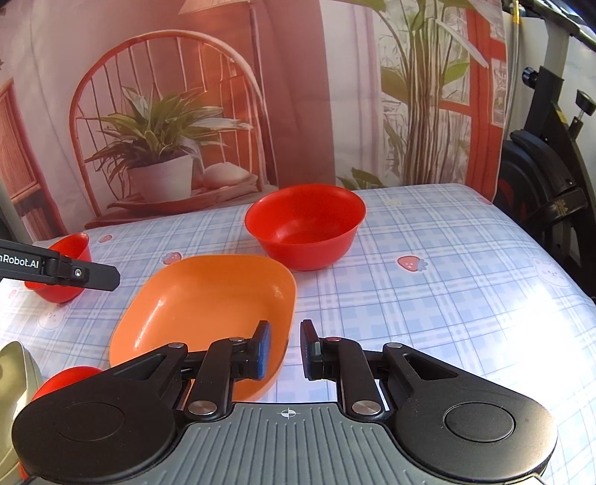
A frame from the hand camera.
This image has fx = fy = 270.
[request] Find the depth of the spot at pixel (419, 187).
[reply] Depth: 40.1 cm.
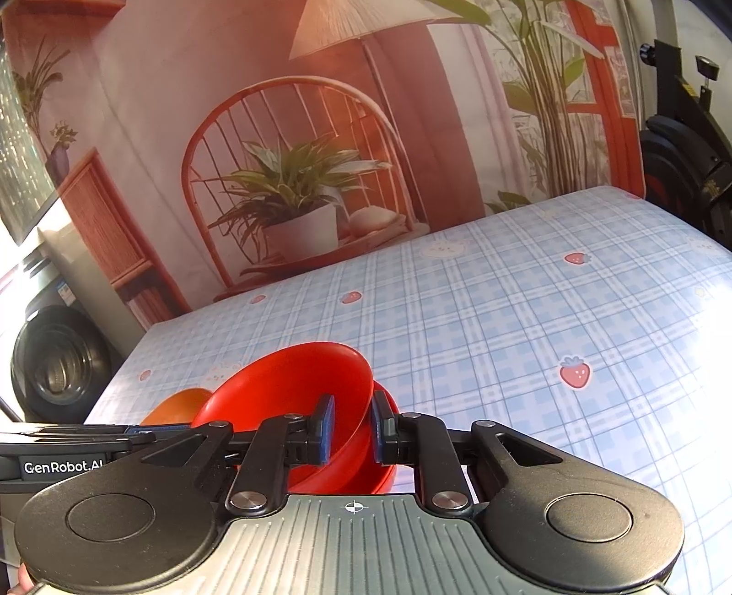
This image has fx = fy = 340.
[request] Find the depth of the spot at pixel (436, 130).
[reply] Depth: 50.8 cm.
